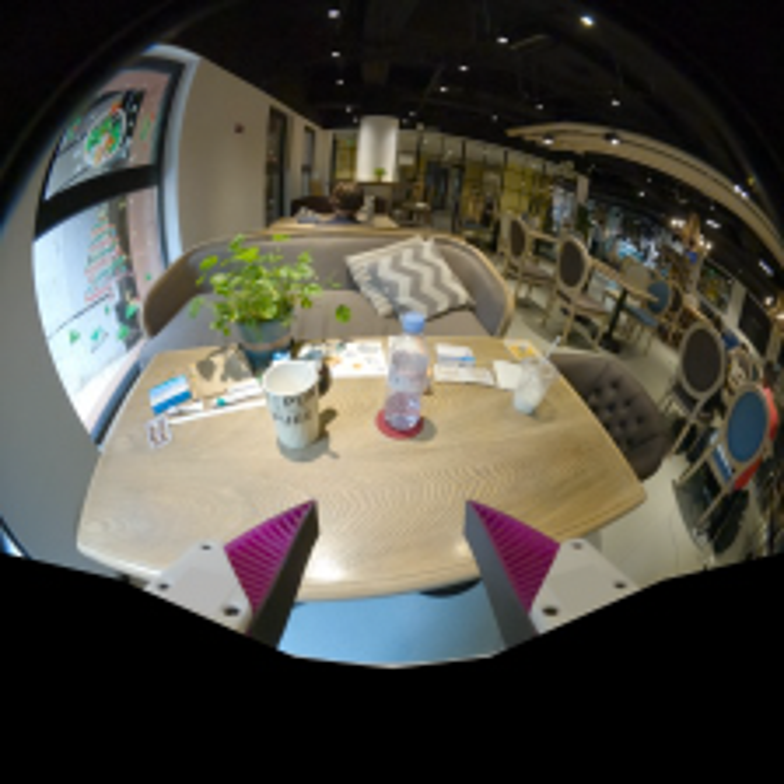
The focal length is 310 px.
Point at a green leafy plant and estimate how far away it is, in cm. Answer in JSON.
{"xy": [257, 288], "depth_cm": 57.0}
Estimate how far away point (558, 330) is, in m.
2.821
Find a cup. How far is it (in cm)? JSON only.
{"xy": [288, 386], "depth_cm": 47.0}
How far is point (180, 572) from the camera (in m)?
0.067
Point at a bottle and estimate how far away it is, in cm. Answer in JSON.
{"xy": [407, 383], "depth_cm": 49.7}
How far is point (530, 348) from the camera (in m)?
0.877
